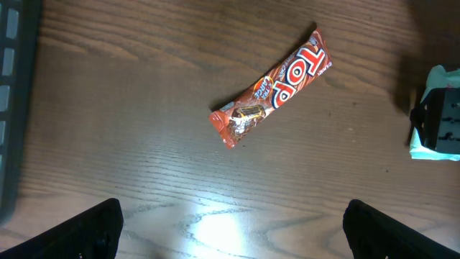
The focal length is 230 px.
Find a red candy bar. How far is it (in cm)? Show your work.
Position in the image: (241, 114)
Opposite edges: (219, 132), (326, 47)
Apparent size = √((326 - 219)² + (132 - 47)²) = 137 px
Actual size ≈ 16.8 cm
Depth = focal length × actual size / apparent size = 230 × 16.8 / 137 = 28.2 cm
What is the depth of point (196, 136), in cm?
30.5
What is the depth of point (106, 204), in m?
0.086
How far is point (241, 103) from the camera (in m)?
0.286
